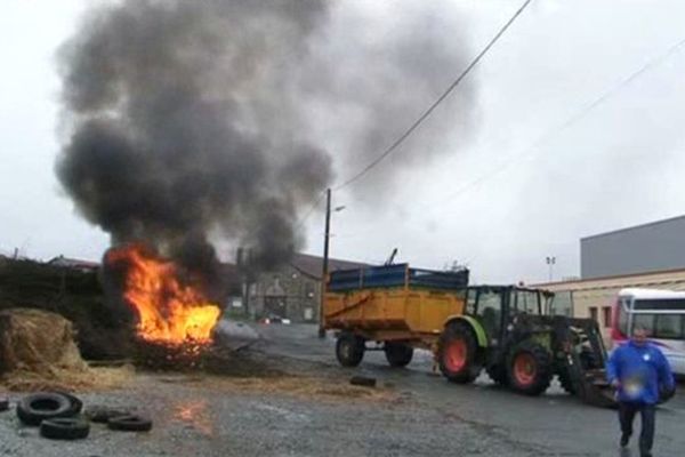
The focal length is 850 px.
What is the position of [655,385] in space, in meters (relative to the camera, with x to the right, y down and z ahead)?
(3.44, 1.72, 9.34)

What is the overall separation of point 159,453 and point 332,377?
1042 cm

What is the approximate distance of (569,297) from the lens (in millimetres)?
19312

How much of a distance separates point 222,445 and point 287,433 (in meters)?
1.23

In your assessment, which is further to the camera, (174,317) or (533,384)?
(174,317)

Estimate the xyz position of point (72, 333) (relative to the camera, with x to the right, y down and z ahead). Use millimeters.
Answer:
(-5425, 2099, 17078)

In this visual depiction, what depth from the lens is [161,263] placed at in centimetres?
2108

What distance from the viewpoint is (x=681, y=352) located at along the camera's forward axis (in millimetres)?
22188

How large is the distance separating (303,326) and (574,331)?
3988 cm

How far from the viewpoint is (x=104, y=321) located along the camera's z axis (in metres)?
20.0

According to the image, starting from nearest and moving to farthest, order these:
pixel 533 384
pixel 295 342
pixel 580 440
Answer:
pixel 580 440
pixel 533 384
pixel 295 342

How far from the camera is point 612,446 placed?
1044 centimetres

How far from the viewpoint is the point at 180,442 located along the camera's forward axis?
9.22 m

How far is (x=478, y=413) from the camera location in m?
13.5

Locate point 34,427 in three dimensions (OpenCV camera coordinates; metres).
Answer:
(-3.54, 2.29, 9.79)

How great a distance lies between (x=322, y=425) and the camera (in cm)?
1108

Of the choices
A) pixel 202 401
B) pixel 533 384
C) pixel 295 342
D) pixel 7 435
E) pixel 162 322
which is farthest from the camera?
pixel 295 342

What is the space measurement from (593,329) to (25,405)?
11005 mm

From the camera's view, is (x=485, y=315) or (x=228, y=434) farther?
(x=485, y=315)

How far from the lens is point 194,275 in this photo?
2144cm

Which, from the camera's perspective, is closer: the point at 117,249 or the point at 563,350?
the point at 563,350

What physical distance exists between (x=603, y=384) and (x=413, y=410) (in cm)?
462

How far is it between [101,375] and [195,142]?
684cm
